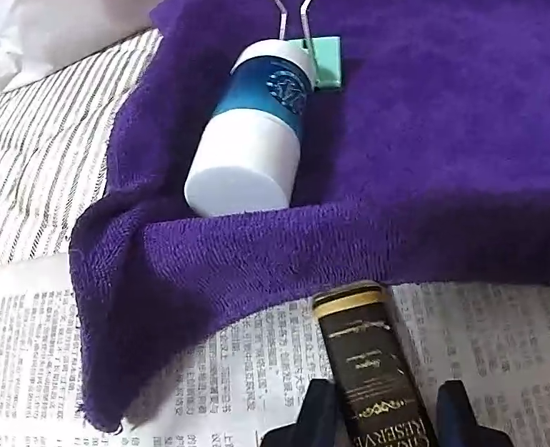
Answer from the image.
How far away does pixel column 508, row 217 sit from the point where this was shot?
roughly 10.7 centimetres
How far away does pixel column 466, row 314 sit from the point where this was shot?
roughly 12.8 centimetres
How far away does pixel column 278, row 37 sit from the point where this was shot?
roughly 24.3 centimetres
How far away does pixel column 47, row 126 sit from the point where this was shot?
roughly 25.2 centimetres
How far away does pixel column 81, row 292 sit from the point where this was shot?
roughly 10.8 centimetres
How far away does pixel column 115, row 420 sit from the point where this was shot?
roughly 11.9 centimetres
